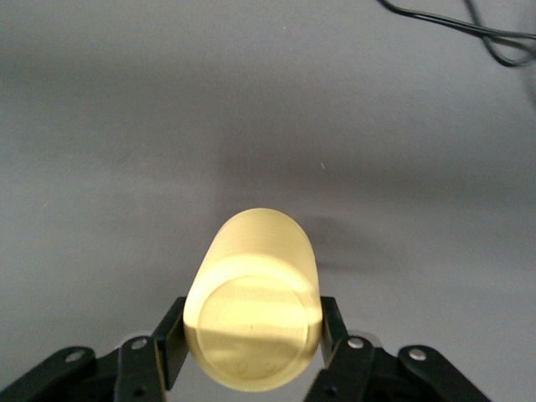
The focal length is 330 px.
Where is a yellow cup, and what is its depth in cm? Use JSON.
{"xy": [254, 310], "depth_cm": 13.3}
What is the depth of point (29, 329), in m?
0.29
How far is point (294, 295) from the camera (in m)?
0.13
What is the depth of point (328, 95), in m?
0.26
